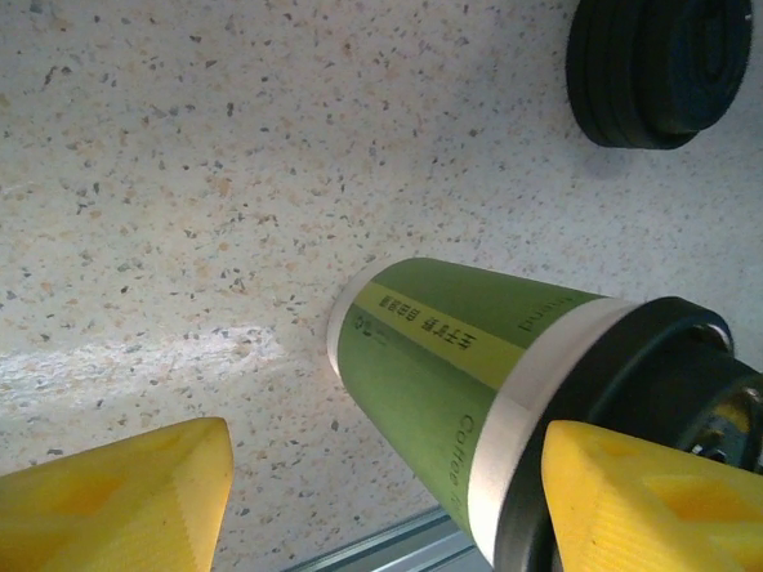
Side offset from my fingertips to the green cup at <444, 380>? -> 0.015 m to the right
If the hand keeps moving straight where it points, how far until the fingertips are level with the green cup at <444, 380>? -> approx. 0.035 m
